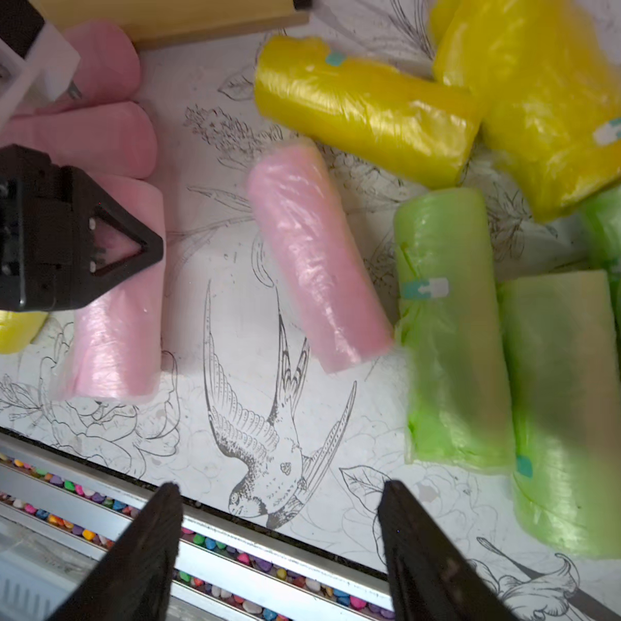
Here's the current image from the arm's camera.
For the fingertips to be even with the yellow roll at (390,117), the arm must advance 6.4 inches.
In the tool frame, the pale pink roll at (294,197) is offset from the fingertips by 0.3 inches to the right, 1.9 inches up and 6.1 inches forward.
The horizontal and vertical correction to target the yellow roll at (390,117) is 2.4 inches to the right and 3.5 inches up.
The green roll at (449,309) lies ahead of the gripper tips, along the gripper axis, by 4.2 inches.
Measured sideways from the fingers, the position of the green roll at (449,309) is 3.6 inches to the right.
